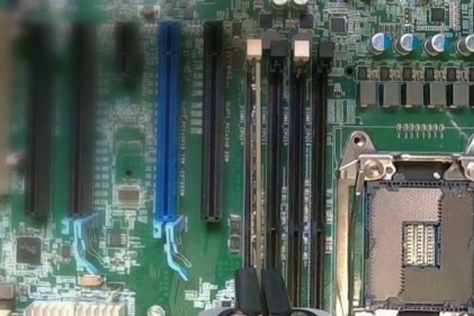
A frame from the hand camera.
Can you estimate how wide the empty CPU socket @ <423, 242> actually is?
4.7 centimeters
